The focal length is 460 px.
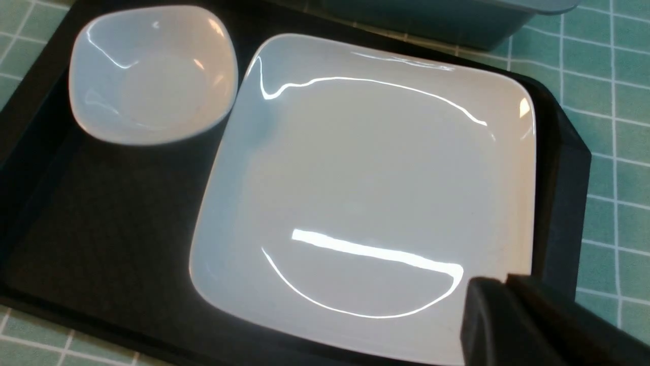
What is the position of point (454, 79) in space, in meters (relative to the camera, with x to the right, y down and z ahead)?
(0.101, -0.094, 0.390)

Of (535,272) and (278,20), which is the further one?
(278,20)

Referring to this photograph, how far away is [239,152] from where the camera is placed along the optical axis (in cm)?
36.5

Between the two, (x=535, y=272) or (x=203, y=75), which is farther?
(x=203, y=75)

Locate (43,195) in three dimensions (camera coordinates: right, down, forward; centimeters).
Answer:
(-22.1, 0.3, 35.1)

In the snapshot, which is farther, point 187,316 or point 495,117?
point 495,117

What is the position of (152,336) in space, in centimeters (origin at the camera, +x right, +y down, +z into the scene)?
(-12.6, 10.0, 31.9)

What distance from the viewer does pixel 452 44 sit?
0.423 metres

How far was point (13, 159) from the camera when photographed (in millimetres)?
335

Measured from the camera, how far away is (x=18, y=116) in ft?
1.131

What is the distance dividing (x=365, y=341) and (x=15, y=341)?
0.239 m

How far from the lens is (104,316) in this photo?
32.2 cm

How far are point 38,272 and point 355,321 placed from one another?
0.229m

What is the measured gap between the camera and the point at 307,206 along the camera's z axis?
1.175ft

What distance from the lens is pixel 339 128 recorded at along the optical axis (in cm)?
38.2

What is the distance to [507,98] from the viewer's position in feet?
1.253

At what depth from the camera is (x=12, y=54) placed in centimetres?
39.8

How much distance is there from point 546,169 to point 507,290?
0.968 feet

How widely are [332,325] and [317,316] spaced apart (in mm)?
12

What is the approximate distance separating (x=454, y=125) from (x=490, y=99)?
37 millimetres

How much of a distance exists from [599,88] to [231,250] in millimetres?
352
